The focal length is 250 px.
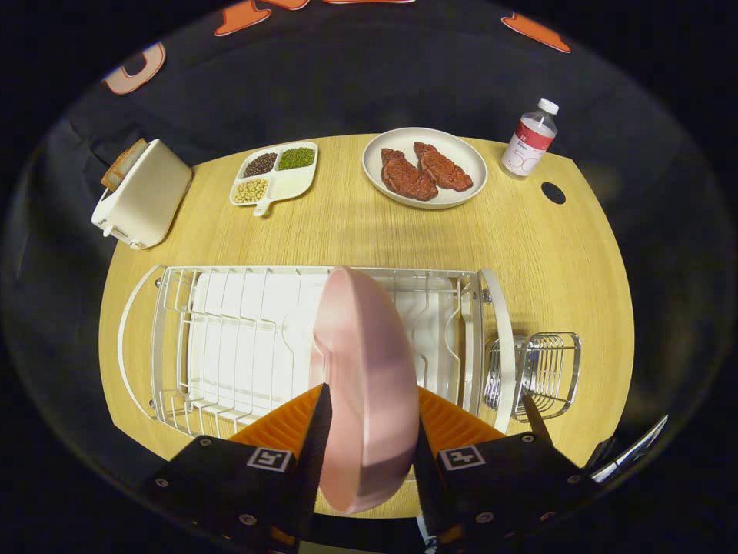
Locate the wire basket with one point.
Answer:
(546, 374)

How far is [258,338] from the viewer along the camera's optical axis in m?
0.28

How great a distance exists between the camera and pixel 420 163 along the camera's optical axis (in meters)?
0.35

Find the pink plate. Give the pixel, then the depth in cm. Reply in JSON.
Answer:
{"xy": [366, 384], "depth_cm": 8.2}

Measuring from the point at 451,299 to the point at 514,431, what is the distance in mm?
224

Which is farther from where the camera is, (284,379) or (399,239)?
(399,239)

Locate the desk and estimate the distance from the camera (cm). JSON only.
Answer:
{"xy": [342, 231], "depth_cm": 33.0}

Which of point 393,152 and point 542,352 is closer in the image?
point 542,352

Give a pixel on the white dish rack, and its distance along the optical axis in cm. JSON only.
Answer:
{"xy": [234, 338], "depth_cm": 28.5}

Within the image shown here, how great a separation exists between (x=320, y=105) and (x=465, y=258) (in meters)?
0.44

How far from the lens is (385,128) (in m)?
0.45

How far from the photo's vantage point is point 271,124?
0.44 metres

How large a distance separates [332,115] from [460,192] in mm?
336

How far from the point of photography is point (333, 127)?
456 millimetres

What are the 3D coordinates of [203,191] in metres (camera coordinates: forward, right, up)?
(0.383, -0.317, 0.192)

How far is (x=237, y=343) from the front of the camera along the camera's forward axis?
28.3 cm

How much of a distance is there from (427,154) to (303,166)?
0.20 m

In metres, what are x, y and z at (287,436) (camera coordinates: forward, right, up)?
(0.080, -0.034, -0.075)

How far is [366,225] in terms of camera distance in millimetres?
331

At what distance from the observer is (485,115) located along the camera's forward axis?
1.186ft

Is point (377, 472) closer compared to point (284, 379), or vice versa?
point (377, 472)
